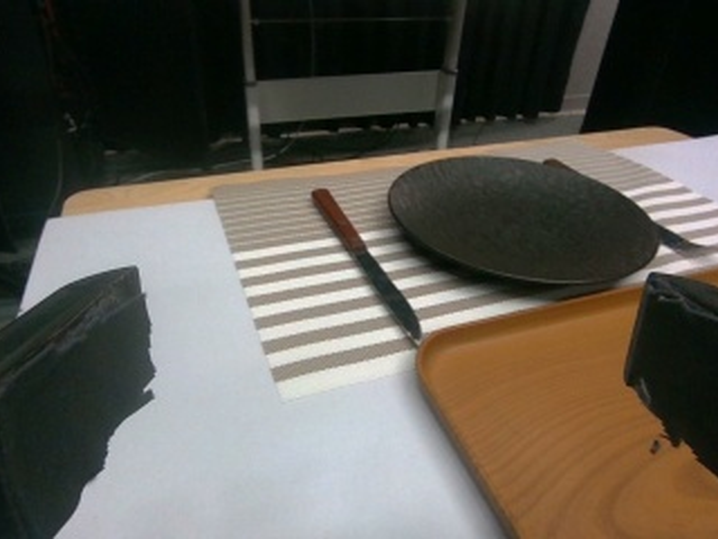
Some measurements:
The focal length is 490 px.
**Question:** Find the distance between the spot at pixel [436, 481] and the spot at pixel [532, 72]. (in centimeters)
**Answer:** 269.6

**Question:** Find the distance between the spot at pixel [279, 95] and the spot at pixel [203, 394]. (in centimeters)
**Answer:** 164.8

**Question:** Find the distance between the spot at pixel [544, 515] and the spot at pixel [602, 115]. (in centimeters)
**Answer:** 160.9

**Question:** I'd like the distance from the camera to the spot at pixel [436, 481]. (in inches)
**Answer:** 8.7

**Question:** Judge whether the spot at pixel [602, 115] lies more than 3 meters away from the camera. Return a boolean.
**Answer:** false

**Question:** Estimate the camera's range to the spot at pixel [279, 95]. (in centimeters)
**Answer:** 173.8

